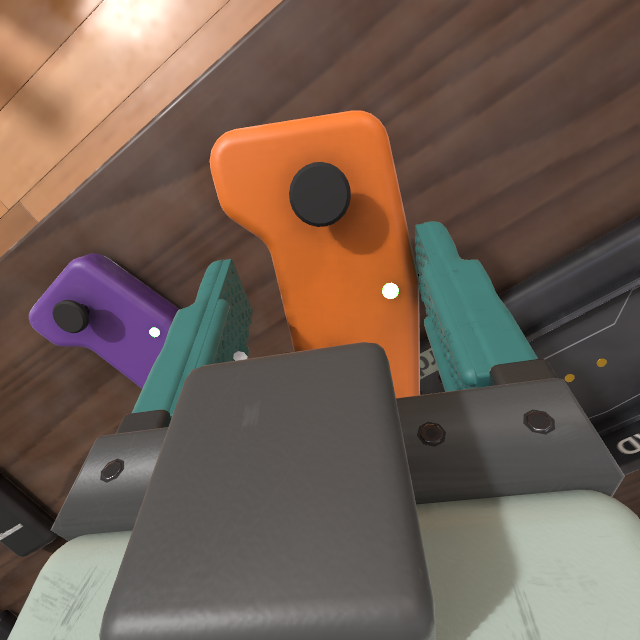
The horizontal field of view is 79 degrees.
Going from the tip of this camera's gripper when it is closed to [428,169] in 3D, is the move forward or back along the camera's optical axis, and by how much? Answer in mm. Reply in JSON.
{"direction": "forward", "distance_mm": 61}

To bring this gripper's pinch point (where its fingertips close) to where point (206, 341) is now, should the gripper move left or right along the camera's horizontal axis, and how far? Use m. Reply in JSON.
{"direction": "left", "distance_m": 0.037}

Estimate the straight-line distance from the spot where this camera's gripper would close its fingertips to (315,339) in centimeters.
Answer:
2.8

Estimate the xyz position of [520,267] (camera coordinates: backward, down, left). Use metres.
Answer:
(-0.235, -0.032, -0.122)

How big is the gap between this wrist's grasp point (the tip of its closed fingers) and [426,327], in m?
0.047

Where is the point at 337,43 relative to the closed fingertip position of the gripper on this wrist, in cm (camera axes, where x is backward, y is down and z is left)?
(-4.2, -12.4, -0.6)

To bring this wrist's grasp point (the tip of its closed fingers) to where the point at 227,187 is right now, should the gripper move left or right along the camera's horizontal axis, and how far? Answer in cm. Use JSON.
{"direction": "left", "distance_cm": 3.6}

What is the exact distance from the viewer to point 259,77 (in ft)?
0.680

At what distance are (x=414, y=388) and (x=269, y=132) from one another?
0.377ft

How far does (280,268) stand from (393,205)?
48 millimetres

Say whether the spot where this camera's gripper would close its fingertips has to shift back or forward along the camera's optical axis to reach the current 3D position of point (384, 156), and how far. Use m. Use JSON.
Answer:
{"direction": "back", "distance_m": 0.024}

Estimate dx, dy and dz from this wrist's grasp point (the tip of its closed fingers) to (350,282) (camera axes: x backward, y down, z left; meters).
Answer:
(0.008, 0.005, -0.009)

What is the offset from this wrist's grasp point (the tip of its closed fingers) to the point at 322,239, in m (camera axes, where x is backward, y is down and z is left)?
(0.014, -0.010, 0.002)

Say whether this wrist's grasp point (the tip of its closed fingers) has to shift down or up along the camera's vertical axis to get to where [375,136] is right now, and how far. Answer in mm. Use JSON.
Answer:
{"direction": "up", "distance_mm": 42}

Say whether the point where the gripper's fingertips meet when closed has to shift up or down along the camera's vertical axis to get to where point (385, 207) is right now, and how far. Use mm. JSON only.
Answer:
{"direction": "up", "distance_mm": 20}

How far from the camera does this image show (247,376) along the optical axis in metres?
0.056

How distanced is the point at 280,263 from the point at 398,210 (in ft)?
0.158

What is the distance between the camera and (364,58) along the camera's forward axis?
201 mm

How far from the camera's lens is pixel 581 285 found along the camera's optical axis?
220 millimetres

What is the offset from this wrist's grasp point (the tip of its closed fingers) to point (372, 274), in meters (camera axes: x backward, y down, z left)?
(0.010, 0.003, -0.017)
